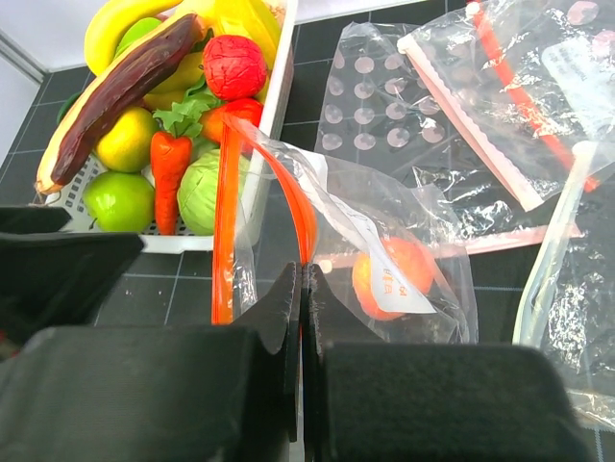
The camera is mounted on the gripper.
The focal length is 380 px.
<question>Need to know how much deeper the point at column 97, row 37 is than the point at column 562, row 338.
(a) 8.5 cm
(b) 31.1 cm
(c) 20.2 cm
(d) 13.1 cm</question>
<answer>d</answer>
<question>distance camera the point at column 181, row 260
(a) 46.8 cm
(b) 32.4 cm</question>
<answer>a</answer>
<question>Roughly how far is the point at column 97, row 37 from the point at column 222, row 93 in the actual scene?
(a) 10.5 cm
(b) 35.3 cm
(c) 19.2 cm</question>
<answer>c</answer>
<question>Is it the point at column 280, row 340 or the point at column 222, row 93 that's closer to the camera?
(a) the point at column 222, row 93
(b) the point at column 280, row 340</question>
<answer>b</answer>
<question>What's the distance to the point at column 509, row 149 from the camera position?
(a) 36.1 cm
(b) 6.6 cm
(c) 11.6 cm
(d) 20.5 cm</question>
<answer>a</answer>
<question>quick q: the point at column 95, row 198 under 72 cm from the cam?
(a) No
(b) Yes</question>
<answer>b</answer>
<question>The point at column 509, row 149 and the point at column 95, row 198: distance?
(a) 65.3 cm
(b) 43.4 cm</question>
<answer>b</answer>
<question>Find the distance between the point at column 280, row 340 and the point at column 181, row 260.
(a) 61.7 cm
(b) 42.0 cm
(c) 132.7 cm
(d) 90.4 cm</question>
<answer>b</answer>
